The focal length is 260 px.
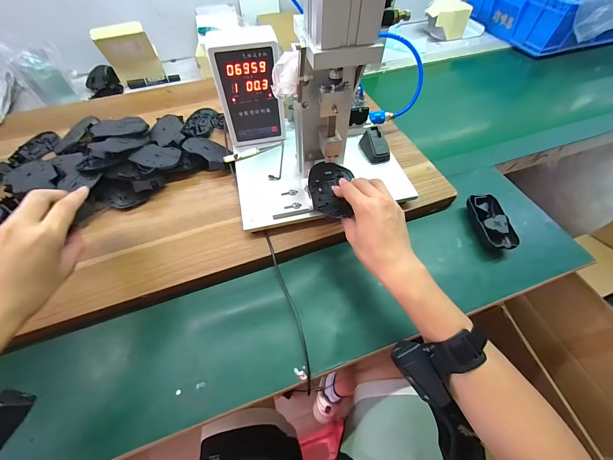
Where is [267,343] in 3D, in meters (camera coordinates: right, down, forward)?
(-0.056, 0.160, 0.375)

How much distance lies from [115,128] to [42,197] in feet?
1.186

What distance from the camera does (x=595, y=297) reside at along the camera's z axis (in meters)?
0.610

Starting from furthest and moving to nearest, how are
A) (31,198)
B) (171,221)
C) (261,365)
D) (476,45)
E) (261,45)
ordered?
1. (476,45)
2. (171,221)
3. (261,45)
4. (261,365)
5. (31,198)

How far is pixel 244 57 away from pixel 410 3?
0.900 metres

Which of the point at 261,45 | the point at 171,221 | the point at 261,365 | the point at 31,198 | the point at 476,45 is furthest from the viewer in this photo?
the point at 476,45

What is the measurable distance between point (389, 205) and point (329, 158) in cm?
12.2

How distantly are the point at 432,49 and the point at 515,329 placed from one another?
0.891 metres

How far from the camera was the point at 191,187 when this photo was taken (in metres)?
0.510

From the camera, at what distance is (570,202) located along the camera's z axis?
93.7cm

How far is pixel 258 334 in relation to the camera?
38.2 cm

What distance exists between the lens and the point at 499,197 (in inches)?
20.03

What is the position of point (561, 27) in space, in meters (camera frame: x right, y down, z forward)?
(0.728, -0.576, 0.754)

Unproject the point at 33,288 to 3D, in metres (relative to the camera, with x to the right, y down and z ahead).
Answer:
(-0.269, 0.058, 0.261)

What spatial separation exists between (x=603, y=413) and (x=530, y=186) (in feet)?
2.330

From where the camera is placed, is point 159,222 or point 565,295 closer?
point 159,222

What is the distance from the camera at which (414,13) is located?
0.972m

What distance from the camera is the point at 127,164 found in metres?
0.491

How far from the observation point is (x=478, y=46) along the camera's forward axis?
0.895m

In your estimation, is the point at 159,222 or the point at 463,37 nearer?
the point at 159,222

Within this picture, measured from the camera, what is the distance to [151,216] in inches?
18.56

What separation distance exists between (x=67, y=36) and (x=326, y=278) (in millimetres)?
1030
